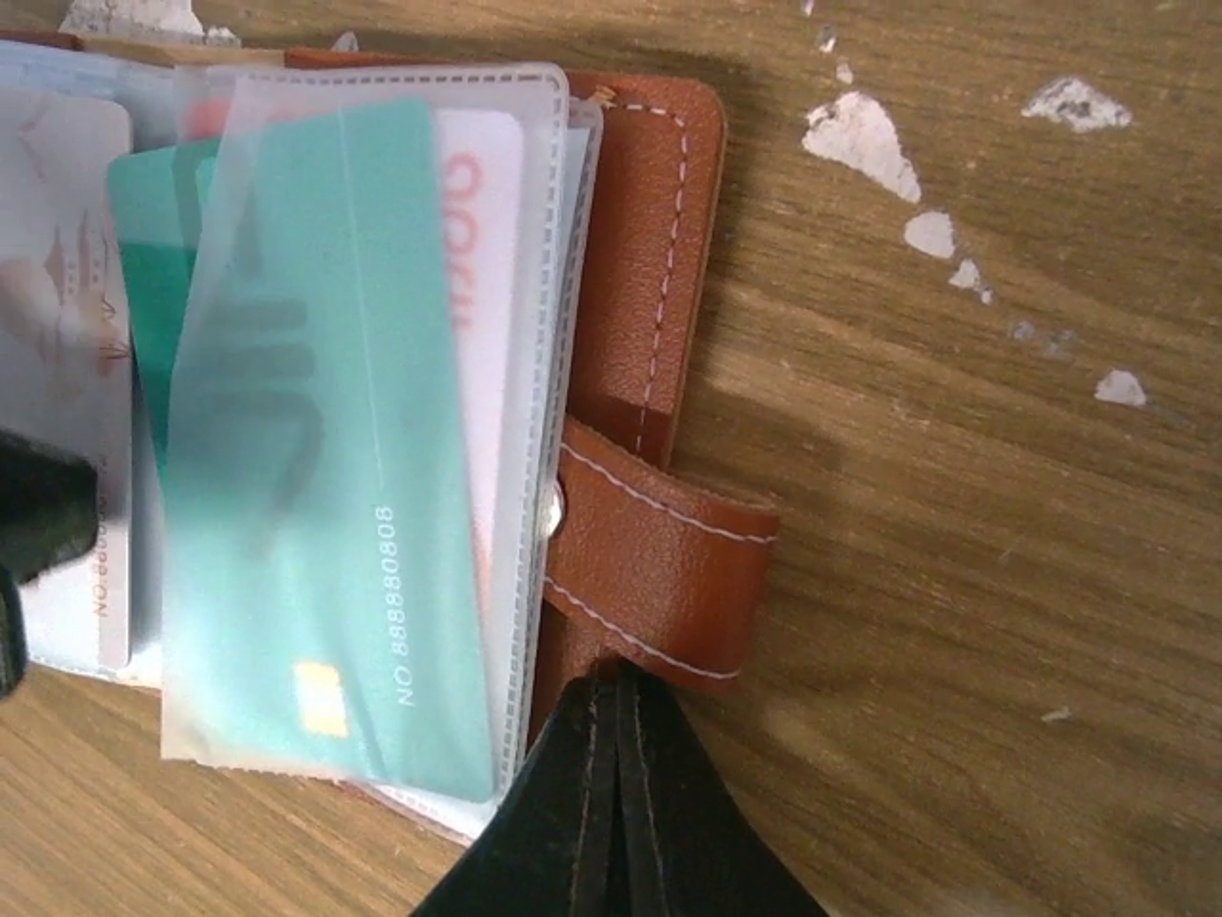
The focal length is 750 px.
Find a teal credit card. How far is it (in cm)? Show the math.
Position in the image: (319, 639)
Endpoints: (273, 126), (331, 775)
Span in pixels = √((331 - 273)² + (775 - 126)²) = 652 px
True span ≈ 8.5 cm
Depth = focal length × true span / span in pixels = 750 × 8.5 / 652 = 9.8 cm
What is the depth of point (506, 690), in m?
0.091
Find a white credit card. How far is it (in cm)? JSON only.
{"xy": [65, 344], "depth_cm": 10.9}
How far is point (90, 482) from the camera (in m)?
0.106
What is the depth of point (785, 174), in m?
0.079
